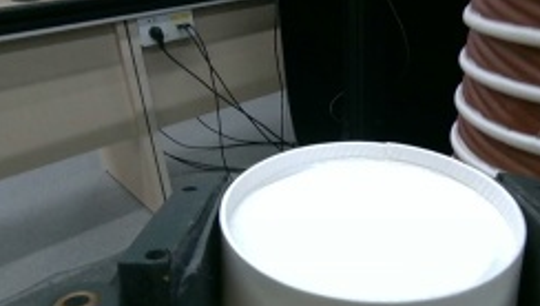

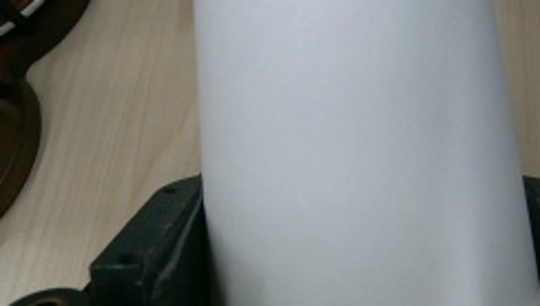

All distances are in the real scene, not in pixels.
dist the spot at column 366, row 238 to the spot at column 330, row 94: 2 cm
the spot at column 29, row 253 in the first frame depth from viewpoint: 161 cm
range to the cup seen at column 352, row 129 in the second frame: 7 cm
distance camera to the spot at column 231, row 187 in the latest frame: 8 cm
